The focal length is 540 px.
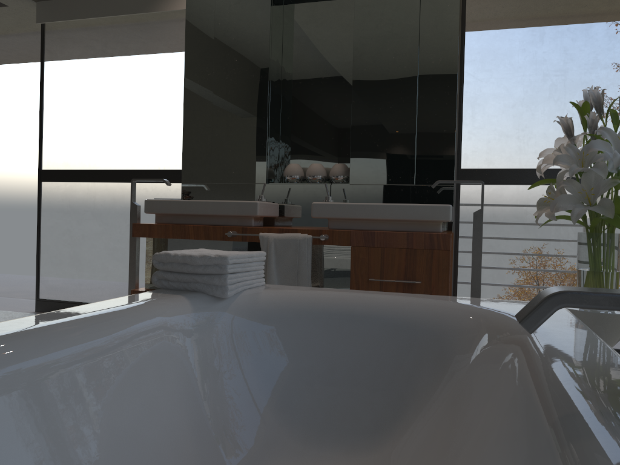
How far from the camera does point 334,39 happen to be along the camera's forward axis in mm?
3558

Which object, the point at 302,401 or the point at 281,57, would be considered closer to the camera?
the point at 302,401

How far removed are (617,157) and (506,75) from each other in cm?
405

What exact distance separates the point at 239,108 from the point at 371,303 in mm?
2085

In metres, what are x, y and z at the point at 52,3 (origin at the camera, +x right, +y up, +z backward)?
(-1.89, 1.64, -3.94)

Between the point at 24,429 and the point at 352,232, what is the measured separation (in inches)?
78.8

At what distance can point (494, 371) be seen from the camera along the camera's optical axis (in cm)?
137

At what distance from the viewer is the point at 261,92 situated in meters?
3.45

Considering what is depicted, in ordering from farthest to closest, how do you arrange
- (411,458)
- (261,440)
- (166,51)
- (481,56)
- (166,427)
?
(166,51), (481,56), (261,440), (411,458), (166,427)

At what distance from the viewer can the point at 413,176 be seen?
3182mm

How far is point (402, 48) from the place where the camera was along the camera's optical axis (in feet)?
10.5

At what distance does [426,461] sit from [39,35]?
484cm

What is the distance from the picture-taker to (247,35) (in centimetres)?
348

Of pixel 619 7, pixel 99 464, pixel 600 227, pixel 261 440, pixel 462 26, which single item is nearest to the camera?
pixel 99 464

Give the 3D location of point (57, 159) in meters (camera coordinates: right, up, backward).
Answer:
(-3.12, 0.83, -6.62)

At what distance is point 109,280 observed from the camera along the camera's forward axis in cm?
633

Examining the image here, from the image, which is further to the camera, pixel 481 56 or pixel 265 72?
pixel 481 56

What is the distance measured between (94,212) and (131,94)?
1.48m

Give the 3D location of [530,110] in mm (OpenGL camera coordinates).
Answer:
(2191, 1161, -5344)

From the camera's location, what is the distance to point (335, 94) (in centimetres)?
356

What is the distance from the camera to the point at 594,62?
5.35 metres

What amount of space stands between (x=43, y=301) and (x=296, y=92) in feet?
8.08

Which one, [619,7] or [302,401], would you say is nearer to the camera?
[302,401]
